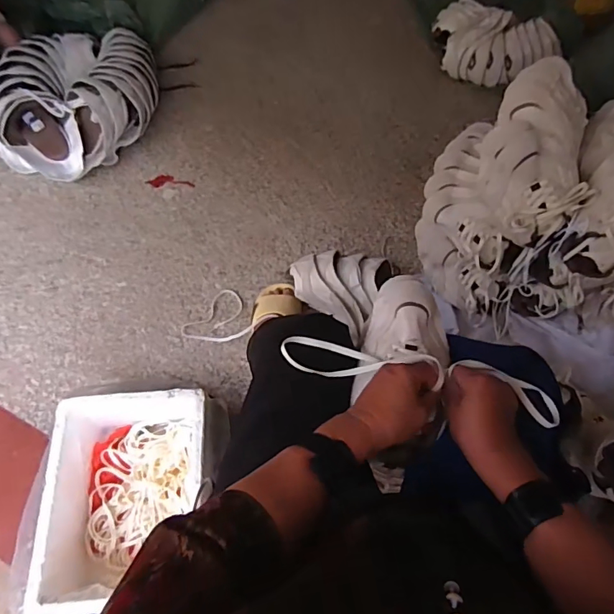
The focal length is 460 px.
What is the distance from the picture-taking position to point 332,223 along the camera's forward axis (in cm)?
118.9

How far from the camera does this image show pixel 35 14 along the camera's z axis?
150.0 centimetres

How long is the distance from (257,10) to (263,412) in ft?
4.954

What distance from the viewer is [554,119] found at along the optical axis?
0.762 metres

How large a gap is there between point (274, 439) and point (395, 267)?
2.201 ft

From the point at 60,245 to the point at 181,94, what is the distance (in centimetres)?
57.2

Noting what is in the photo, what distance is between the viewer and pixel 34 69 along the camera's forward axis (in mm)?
1260

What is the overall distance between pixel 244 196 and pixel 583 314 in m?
0.862

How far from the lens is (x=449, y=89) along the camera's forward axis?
140.0 centimetres

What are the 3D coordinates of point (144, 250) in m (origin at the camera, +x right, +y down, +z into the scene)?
(-0.385, -0.128, 1.166)

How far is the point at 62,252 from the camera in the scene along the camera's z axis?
3.853ft

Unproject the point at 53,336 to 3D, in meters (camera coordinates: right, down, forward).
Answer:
(-0.551, 0.073, 1.067)

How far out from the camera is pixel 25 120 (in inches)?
49.41

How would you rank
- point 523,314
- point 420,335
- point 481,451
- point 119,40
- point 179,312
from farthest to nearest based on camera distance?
point 119,40 > point 179,312 > point 523,314 > point 420,335 > point 481,451

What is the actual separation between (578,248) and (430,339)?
404 mm

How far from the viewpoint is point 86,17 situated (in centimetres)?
147.2

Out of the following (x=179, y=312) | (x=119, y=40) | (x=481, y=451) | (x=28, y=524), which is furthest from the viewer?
(x=119, y=40)

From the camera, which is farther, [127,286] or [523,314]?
[127,286]

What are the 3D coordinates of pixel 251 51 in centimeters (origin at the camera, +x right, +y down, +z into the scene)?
(-16.2, -77.5, 152.5)

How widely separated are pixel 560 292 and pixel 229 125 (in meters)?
0.978

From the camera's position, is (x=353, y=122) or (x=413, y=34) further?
(x=413, y=34)

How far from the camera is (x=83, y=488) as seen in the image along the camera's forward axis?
2.728ft
